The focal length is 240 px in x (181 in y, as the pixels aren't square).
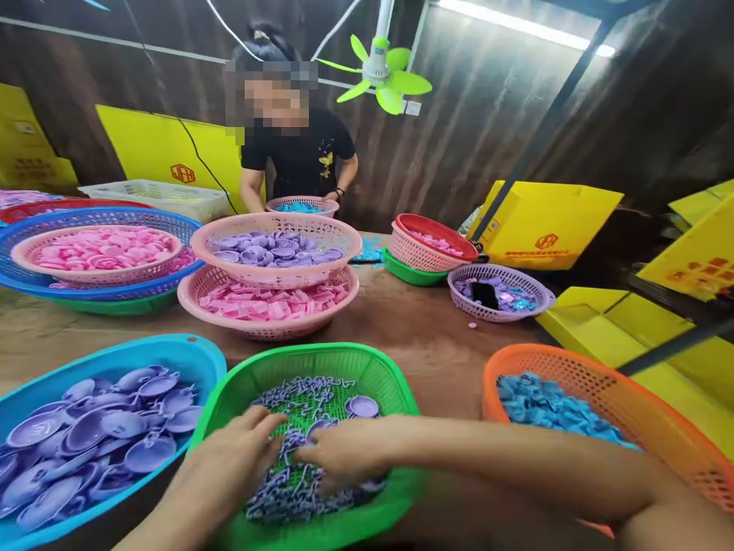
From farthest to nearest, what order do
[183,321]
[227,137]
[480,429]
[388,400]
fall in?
[227,137]
[183,321]
[388,400]
[480,429]

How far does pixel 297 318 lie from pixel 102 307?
1.382 ft

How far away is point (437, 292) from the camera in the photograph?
0.81 m

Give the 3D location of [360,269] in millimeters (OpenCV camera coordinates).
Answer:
(-22, -32, 931)

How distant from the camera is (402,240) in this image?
29.98 inches

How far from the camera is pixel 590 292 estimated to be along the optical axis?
113.7 centimetres

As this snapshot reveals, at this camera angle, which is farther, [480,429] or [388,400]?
[388,400]

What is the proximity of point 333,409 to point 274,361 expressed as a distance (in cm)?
14.7

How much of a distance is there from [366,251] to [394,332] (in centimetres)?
54.0

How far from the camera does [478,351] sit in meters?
0.61

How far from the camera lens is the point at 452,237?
35.58 inches

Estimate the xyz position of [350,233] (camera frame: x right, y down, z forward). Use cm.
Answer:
(-3.9, -14.0, 59.7)

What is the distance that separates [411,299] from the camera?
77.3cm

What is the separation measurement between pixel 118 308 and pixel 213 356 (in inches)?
12.56

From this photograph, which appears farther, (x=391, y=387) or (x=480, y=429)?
(x=391, y=387)

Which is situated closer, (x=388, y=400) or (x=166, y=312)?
(x=388, y=400)

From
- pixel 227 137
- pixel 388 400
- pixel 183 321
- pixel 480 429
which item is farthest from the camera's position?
pixel 227 137

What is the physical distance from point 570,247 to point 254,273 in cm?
213.1

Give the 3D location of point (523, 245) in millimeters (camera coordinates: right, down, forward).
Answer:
(1081, -279, 1605)

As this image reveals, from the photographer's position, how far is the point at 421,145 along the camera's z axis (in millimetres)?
1759

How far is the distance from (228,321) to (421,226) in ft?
2.39

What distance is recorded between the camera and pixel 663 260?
96.9 centimetres

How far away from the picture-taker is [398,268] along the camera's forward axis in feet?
2.71
